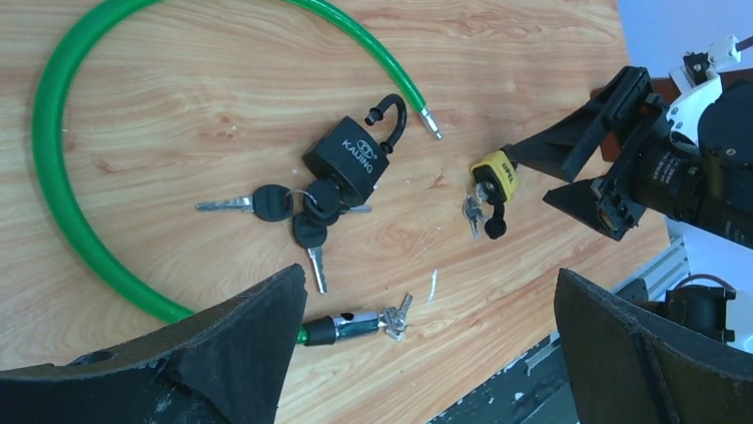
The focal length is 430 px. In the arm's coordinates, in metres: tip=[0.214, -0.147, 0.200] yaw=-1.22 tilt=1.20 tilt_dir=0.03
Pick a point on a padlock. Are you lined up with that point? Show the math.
Padlock: pixel (345, 157)
Going straight down, the gripper lands at: (252, 289)
Offset right in the image: about 0.050 m
Offset up in the image: about 0.099 m
Image right, in the arm's axes = (cos(yaw), sin(yaw)) = (cos(-1.22), sin(-1.22)) = (0.344, -0.939)
Image up, in the arm's axes = (-sin(yaw), cos(yaw)) = (0.939, 0.344)
Move = offset right * image right + offset up * image up = 0.050 * (0.344, -0.939) + 0.099 * (0.939, 0.344) = (0.110, -0.013) m
New position = tip + move = (0.214, -0.147) + (0.110, -0.013) = (0.324, -0.160) m
Length of the move = sqrt(0.110^2 + (-0.013)^2) = 0.111 m
Lined up (within 0.02 m)? 0.111 >= 0.02, so no
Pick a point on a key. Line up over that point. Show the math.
Key: pixel (266, 202)
Going straight down, the gripper lands at: (252, 289)
Offset right in the image: about 0.002 m
Offset up in the image: about 0.060 m
Image right, in the arm's axes = (cos(yaw), sin(yaw)) = (cos(-1.22), sin(-1.22)) = (0.344, -0.939)
Image up, in the arm's axes = (-sin(yaw), cos(yaw)) = (0.939, 0.344)
Move = offset right * image right + offset up * image up = 0.002 * (0.344, -0.939) + 0.060 * (0.939, 0.344) = (0.057, 0.019) m
New position = tip + move = (0.214, -0.147) + (0.057, 0.019) = (0.271, -0.128) m
Length of the move = sqrt(0.057^2 + 0.019^2) = 0.060 m
Lined up already (within 0.02 m)? 0.060 >= 0.02, so no
